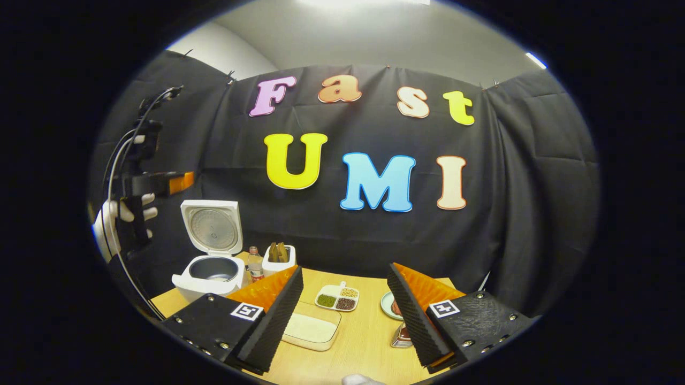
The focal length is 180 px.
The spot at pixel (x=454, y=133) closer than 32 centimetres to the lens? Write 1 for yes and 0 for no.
0
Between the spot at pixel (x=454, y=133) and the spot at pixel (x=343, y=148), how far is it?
roughly 619 millimetres
